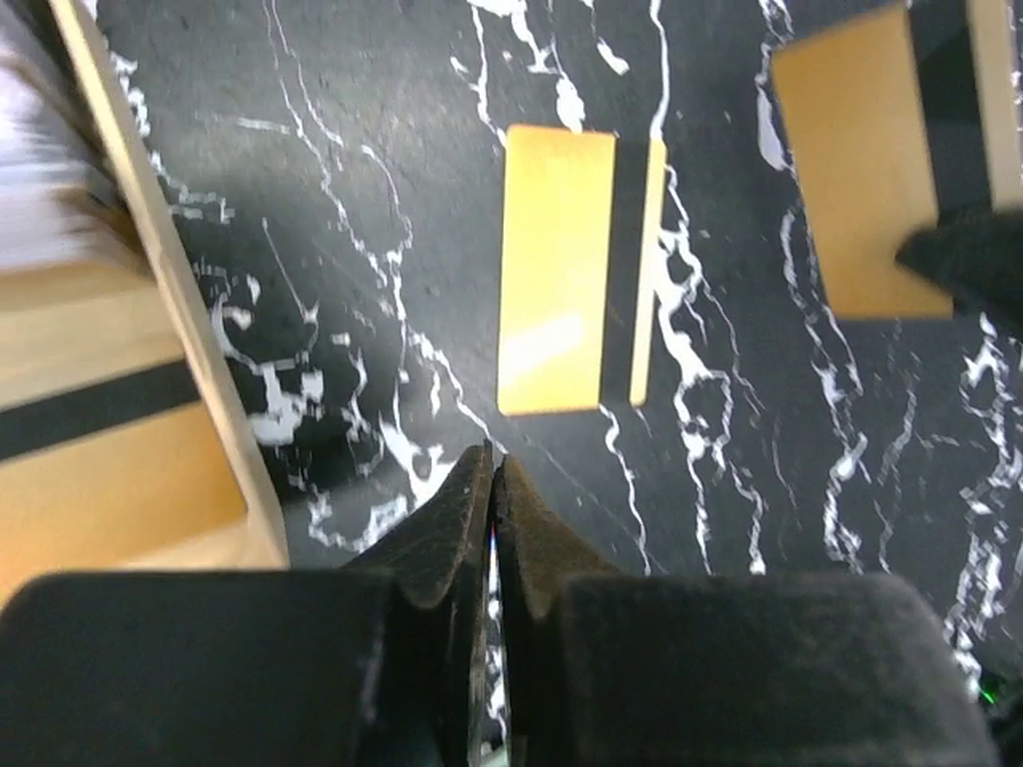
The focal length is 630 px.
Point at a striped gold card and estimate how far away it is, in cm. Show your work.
Pixel: (584, 192)
Edges: (572, 410), (587, 132)
Size in the image = sqrt((587 - 572)^2 + (410 - 132)^2) = 278 px
Actual size: about 8.6 cm
Distance from the camera = focal length * actual size / size in the image = 630 * 8.6 / 278 = 19.5 cm
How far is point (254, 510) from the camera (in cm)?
17.2
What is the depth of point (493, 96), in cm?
17.4
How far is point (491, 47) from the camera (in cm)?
17.1
